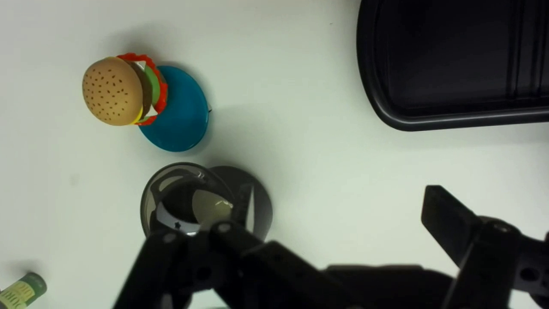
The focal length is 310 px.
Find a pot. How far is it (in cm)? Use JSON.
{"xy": [260, 206], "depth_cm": 36.0}
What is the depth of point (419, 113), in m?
0.289
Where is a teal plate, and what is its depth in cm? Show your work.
Position in the image: (179, 113)
Edge pixels: (166, 150), (189, 74)
Apparent size = √((189 - 166)² + (150 - 74)²) = 79 px
Physical size ≈ 9.4 cm
Distance = focal length × physical size / apparent size = 310 × 9.4 / 79 = 36.9 cm
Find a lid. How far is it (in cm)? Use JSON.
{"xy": [171, 189], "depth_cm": 29.8}
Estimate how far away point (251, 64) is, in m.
0.328
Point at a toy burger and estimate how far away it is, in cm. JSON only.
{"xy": [113, 92], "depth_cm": 29.7}
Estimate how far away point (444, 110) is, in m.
0.286
